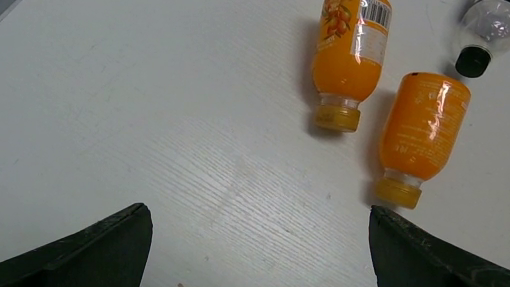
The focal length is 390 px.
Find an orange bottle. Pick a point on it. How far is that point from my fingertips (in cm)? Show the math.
Where the fingertips would meet: pixel (258, 214), depth ≈ 14.9 cm
Orange bottle: pixel (356, 16), depth ≈ 33.0 cm
Ahead = object depth − fingertip depth = 33.0 − 14.9 = 18.1 cm
Right of the fingertips ≈ 7.6 cm
Down from the fingertips ≈ -14.6 cm
Distance = √(ahead² + right² + down²) = √(18.1² + 7.6² + (-14.6)²) = 24.5 cm
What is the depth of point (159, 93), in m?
0.35
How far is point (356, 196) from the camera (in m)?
0.37
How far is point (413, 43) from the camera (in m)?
0.42
